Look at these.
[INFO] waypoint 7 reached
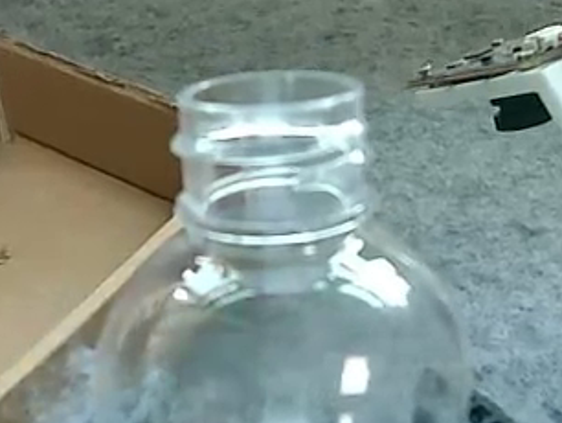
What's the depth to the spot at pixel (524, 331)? 26.7 cm
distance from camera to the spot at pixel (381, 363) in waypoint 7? 9.9 cm
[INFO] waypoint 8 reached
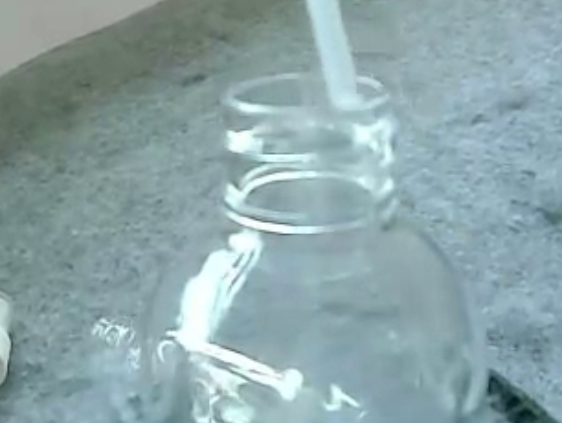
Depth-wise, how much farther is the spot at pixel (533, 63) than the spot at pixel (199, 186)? 9.2 cm
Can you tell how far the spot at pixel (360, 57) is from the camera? 53.5 cm
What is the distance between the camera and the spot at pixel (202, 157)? 44.1 cm
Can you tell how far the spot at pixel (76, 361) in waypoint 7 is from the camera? 20.9 cm
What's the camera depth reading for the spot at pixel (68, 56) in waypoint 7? 38.1 cm
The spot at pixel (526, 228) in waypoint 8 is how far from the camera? 36.6 cm
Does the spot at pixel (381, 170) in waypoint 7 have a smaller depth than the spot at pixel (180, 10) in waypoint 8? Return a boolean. true
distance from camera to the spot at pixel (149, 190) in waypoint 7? 29.9 cm
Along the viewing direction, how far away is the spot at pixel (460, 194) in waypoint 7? 31.8 cm
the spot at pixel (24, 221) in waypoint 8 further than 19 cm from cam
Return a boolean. true
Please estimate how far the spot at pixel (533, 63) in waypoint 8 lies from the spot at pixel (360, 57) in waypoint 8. 10.2 cm
